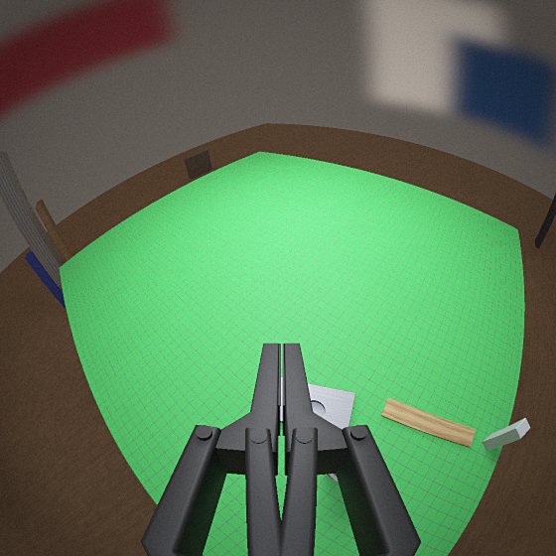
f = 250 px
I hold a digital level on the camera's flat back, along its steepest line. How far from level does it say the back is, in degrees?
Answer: 45°
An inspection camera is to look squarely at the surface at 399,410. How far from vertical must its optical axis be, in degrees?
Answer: 0°
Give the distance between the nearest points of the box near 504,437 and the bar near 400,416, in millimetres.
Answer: 16 millimetres
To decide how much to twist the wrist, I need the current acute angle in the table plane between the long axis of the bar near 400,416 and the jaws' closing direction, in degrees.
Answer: 33°
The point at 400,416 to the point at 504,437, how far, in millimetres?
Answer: 124 millimetres
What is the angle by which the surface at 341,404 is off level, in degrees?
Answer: 0°
